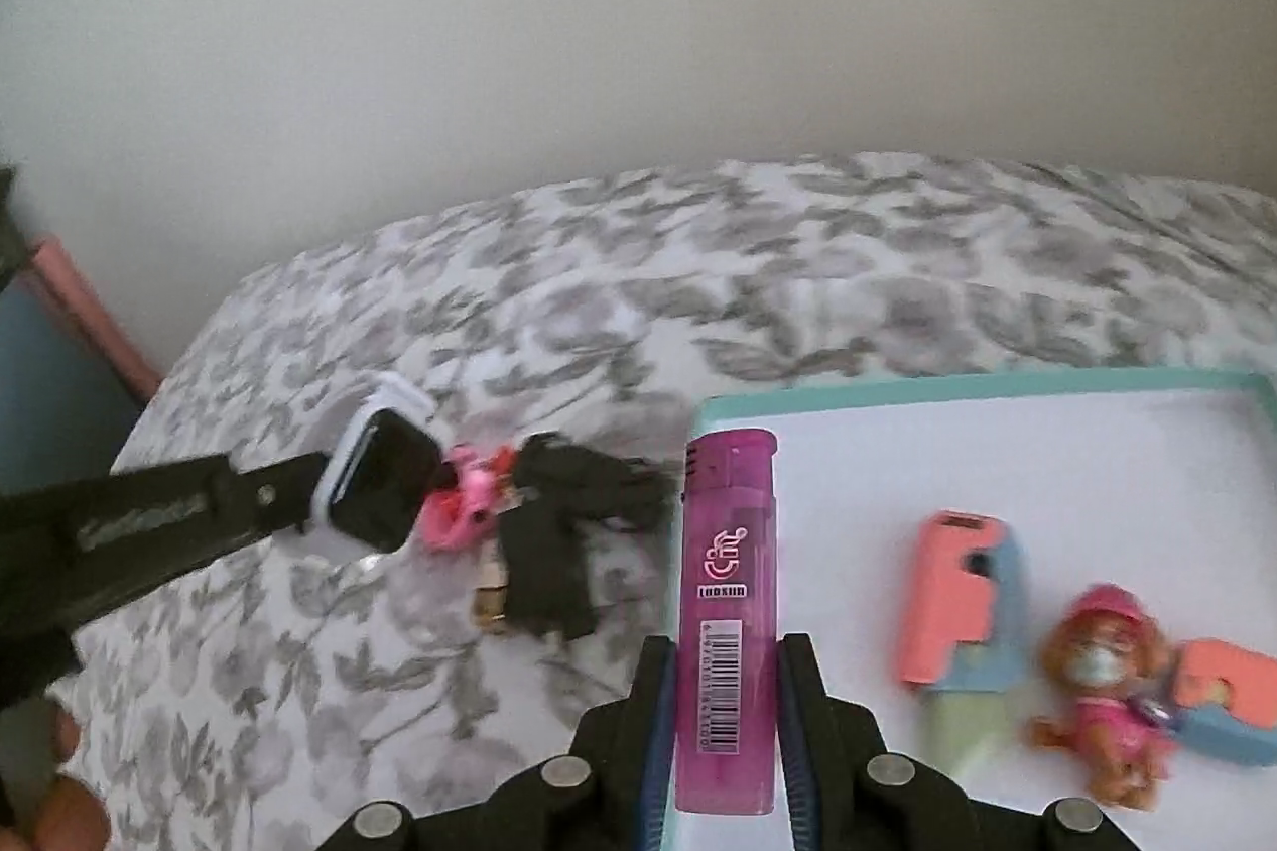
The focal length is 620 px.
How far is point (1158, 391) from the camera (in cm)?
24.1
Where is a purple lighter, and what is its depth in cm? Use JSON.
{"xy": [727, 556], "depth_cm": 12.4}
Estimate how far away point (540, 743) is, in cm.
24.2
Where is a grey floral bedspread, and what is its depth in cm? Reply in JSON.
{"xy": [267, 693], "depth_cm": 28.5}
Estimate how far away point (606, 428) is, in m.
0.330
